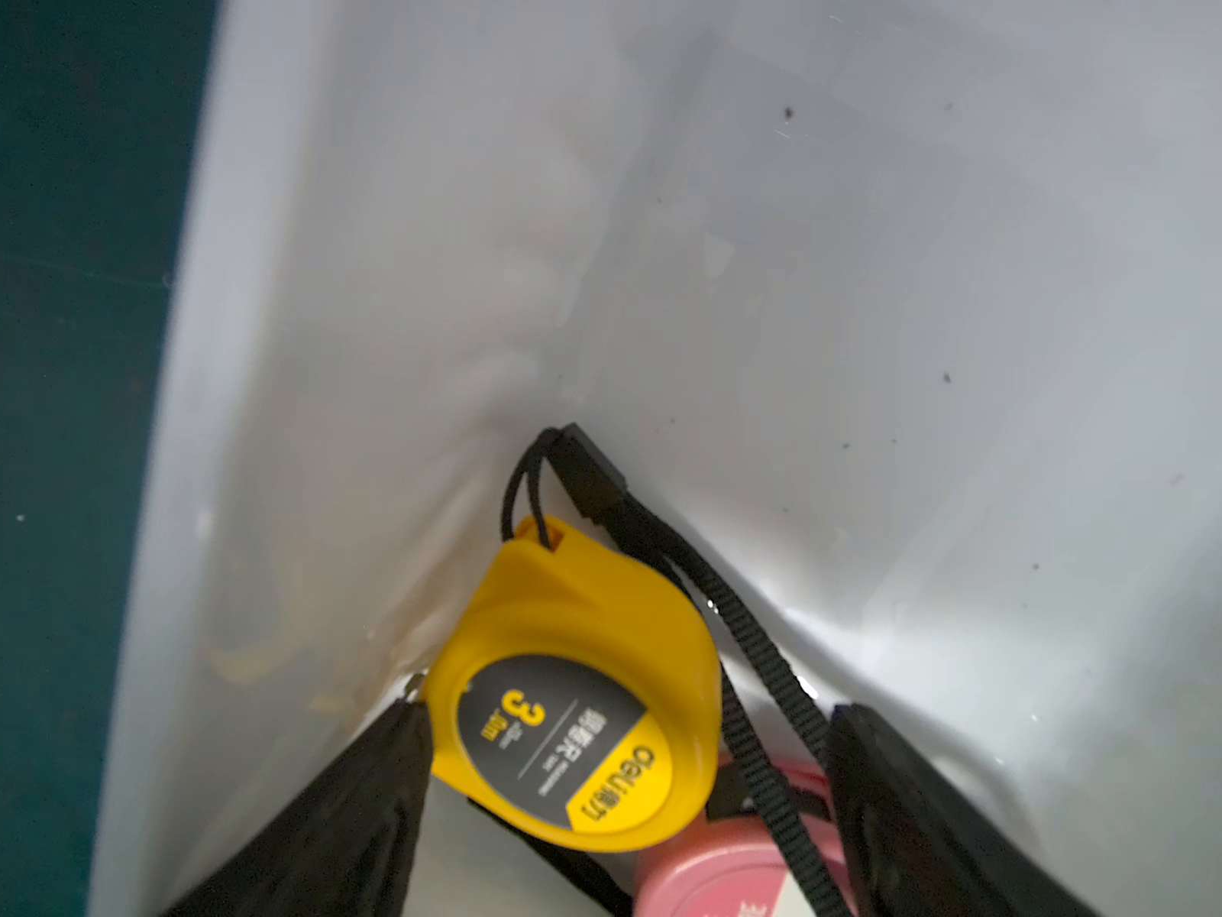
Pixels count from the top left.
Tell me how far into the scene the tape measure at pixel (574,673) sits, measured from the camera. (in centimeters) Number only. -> 8.3
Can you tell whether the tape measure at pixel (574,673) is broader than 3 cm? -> Yes
